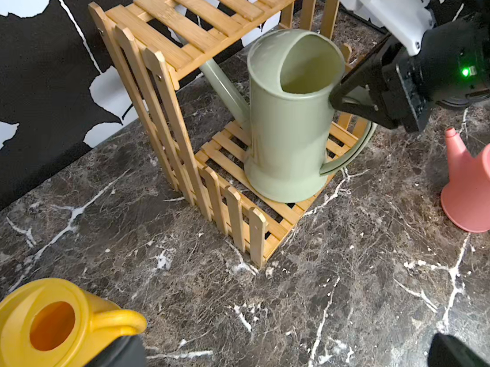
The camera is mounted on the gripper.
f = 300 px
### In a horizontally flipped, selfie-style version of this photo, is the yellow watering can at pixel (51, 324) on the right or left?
right

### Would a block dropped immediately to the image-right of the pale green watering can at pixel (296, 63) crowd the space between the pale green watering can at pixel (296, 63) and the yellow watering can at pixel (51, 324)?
no

